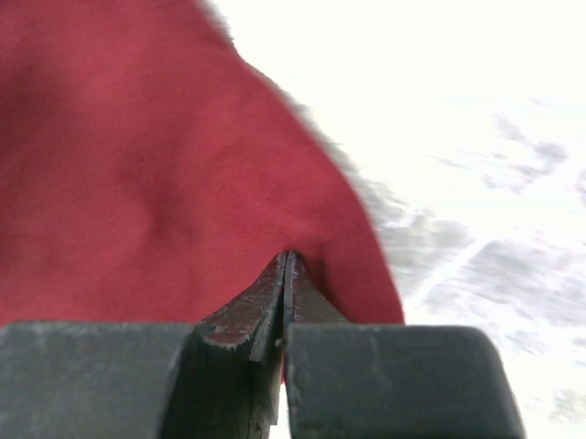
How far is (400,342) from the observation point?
0.033 meters

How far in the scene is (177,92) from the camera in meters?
0.148

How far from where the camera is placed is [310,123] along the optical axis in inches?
6.25

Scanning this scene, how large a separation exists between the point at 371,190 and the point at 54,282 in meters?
0.158

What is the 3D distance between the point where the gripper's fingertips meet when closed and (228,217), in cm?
3.2

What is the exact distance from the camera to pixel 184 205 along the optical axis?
6.29 inches

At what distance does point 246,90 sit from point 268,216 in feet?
0.174

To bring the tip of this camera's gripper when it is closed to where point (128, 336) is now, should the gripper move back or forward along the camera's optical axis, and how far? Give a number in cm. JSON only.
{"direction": "back", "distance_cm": 11.6}

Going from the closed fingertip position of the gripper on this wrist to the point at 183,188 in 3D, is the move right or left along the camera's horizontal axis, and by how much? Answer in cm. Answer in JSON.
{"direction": "left", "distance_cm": 4.6}

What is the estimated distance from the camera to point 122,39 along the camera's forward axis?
143 mm

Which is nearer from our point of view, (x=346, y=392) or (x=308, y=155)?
(x=346, y=392)

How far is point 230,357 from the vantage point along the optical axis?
0.046m

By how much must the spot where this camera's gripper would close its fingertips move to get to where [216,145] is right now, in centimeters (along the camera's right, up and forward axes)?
(-3.0, 4.9, 0.2)

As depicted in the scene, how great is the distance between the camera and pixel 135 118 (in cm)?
15.2

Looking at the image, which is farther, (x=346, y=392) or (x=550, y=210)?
(x=550, y=210)

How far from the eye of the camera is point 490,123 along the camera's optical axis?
5.82 inches

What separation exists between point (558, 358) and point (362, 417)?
19.9 cm

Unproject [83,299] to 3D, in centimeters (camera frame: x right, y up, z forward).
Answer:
(-10.5, -4.0, 17.4)

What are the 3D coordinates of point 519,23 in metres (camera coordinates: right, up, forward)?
(0.084, 0.074, 0.136)

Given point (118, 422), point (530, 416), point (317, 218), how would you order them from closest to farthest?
1. point (118, 422)
2. point (317, 218)
3. point (530, 416)

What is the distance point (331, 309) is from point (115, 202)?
0.400 feet

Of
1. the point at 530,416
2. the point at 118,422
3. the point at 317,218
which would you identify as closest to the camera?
the point at 118,422

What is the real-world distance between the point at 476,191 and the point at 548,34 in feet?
0.212

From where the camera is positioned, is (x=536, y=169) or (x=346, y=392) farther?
(x=536, y=169)

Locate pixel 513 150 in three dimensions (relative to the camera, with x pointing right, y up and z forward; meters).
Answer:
(0.089, 0.028, 0.150)

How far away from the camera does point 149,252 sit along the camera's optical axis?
16.8 centimetres

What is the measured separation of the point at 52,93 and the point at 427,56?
0.157m
